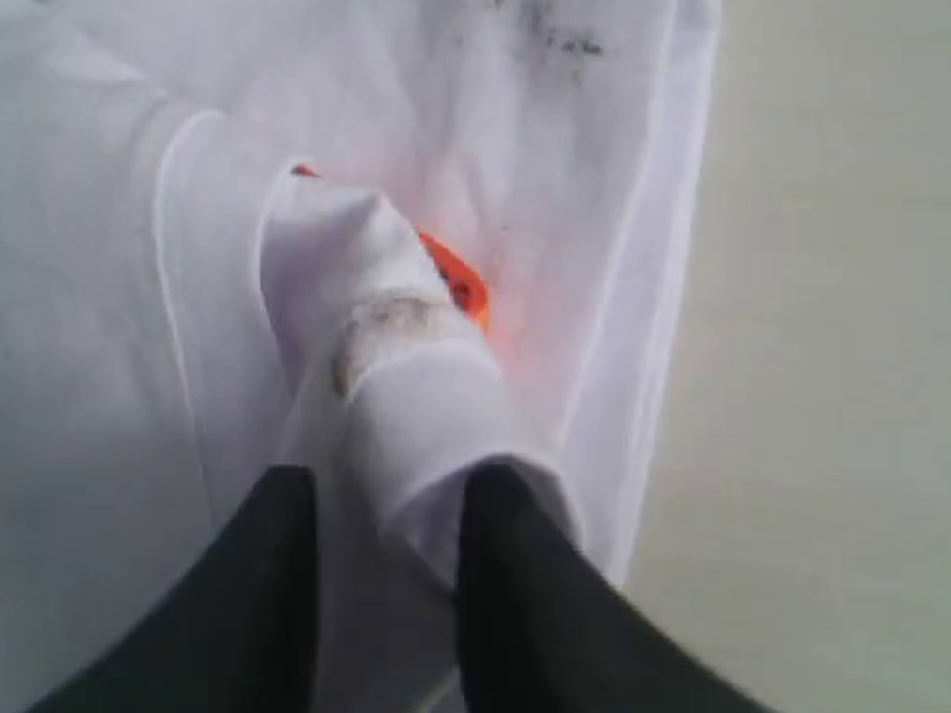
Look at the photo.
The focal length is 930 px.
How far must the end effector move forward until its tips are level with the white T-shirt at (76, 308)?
Roughly 38 mm.
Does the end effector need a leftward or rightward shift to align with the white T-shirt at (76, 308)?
That's left.
